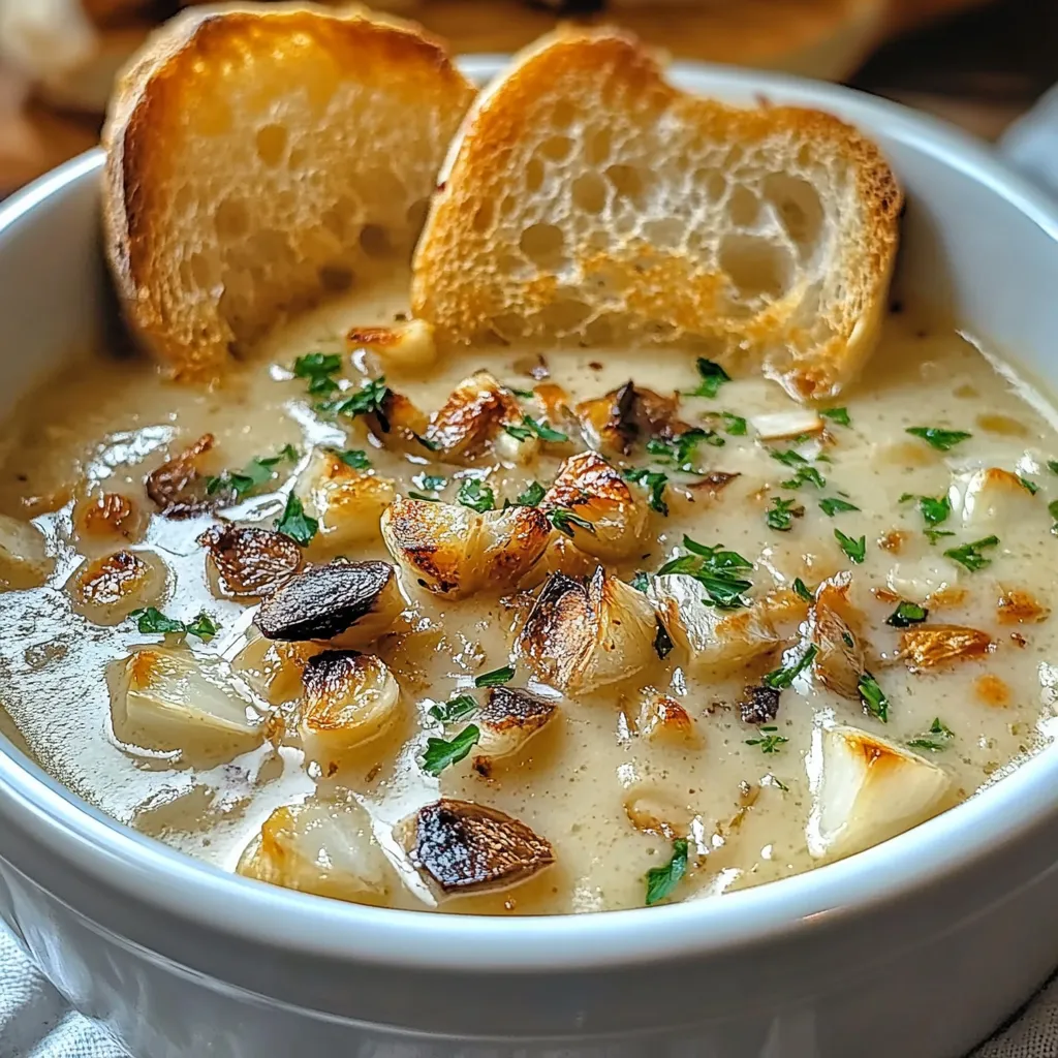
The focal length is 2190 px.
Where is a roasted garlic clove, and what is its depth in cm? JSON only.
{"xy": [463, 543], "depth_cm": 25.8}
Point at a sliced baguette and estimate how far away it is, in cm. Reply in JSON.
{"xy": [658, 219], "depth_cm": 31.7}
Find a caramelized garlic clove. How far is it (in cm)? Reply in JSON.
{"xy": [320, 852], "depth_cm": 22.8}
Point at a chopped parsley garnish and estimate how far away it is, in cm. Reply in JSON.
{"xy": [713, 572], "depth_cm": 26.4}
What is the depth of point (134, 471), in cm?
28.7
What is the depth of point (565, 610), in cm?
25.3
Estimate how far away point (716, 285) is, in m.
0.314
